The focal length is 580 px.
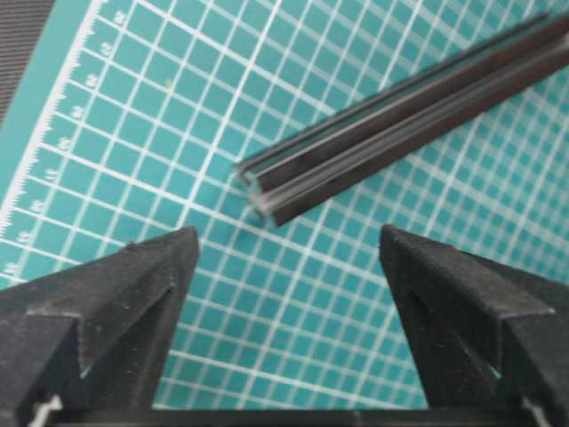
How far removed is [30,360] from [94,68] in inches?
4.47

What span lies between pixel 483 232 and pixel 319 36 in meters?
0.11

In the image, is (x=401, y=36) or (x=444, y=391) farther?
(x=401, y=36)

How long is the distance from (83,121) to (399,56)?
0.11m

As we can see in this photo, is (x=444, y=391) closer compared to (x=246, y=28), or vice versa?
(x=444, y=391)

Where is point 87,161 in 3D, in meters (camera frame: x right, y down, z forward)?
(-0.056, -0.018, 0.169)

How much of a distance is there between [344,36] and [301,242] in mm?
72

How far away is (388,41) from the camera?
0.20 meters

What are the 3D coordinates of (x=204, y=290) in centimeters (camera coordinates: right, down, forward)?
(-2.6, 2.3, 19.6)

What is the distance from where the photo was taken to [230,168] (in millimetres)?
187

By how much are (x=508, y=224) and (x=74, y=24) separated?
0.19 meters

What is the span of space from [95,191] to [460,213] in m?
0.14

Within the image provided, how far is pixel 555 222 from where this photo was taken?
261mm

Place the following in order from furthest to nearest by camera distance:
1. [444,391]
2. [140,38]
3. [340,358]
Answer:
[340,358] > [140,38] > [444,391]

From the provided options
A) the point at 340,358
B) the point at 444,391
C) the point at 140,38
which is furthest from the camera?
the point at 340,358

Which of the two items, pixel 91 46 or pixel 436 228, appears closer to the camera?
pixel 91 46

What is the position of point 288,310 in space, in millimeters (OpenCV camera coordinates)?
(3, 32, 212)

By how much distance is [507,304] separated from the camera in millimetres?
94

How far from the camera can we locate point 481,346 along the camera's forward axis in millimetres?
96

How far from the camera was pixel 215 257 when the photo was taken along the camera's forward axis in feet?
0.64

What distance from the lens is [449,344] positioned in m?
0.13

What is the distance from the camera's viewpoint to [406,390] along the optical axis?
0.25 m

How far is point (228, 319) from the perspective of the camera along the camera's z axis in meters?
0.20
